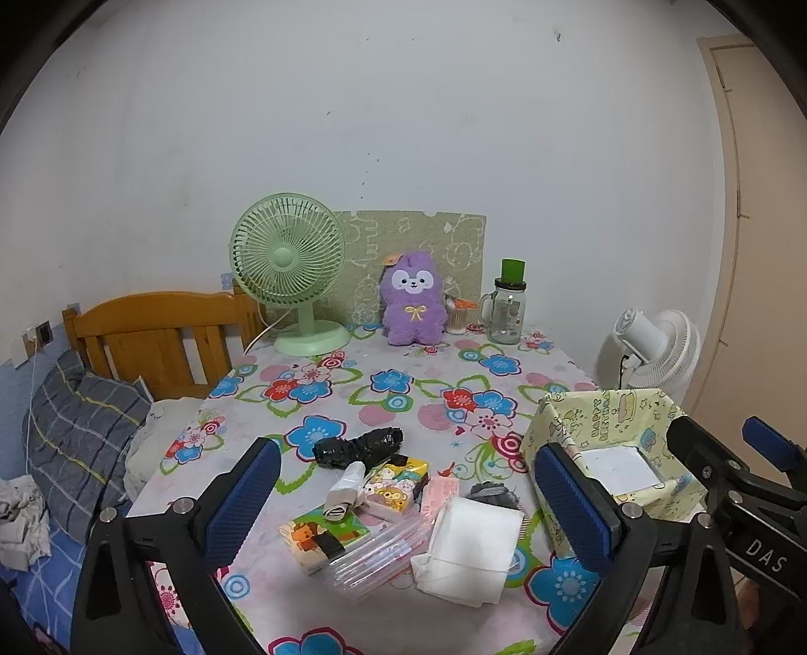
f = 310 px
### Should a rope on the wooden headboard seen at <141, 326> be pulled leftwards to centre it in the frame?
no

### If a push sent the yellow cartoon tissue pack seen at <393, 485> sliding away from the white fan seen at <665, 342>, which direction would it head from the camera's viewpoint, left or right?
left

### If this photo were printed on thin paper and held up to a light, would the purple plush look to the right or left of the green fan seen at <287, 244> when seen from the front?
right

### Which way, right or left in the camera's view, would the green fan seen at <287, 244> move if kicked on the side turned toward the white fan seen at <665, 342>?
left

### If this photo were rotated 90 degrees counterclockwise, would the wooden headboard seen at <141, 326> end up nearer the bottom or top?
bottom

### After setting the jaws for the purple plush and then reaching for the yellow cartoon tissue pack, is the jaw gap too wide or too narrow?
too wide

